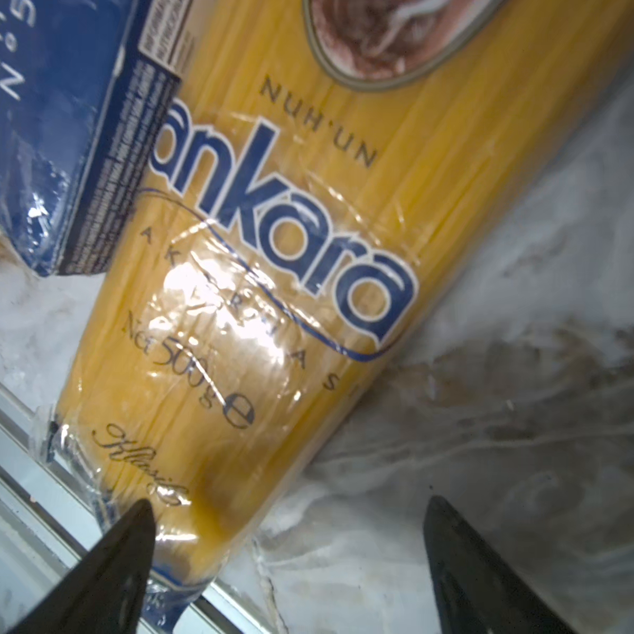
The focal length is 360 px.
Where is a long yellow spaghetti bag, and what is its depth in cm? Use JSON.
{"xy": [363, 124], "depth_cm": 7.2}
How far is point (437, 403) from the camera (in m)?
0.099
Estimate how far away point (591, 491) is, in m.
0.089
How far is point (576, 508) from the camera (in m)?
0.091
